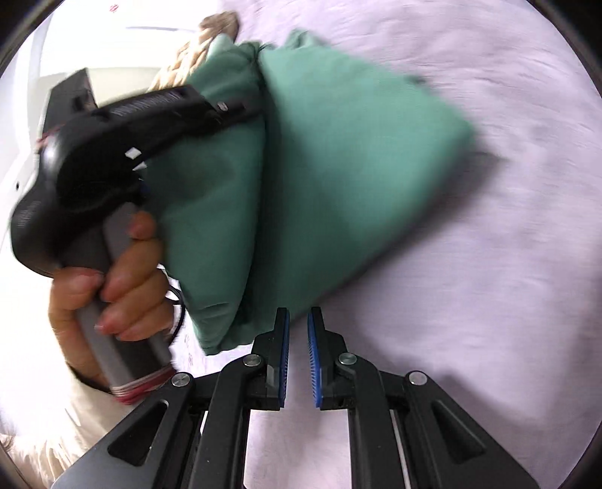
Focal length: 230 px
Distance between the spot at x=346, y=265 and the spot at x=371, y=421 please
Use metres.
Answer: 0.077 m.
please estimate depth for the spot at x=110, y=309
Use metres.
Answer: 0.077 m.
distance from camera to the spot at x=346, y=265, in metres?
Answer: 0.115 m.
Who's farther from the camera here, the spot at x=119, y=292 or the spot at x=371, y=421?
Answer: The spot at x=119, y=292.
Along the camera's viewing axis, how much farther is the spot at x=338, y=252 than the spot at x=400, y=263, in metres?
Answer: 0.021 m.
